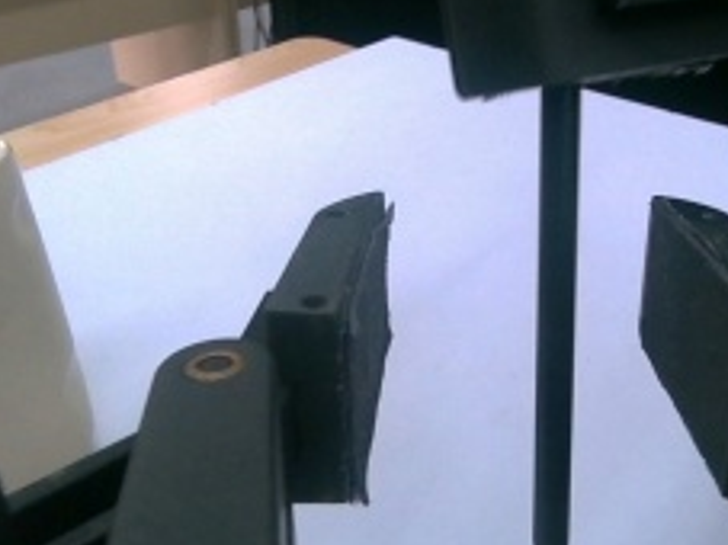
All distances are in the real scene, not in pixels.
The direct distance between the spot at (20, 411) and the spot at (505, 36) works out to 174 mm.
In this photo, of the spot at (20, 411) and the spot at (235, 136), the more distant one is the spot at (235, 136).
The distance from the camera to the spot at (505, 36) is 86 mm.
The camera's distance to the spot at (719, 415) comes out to 78 mm.
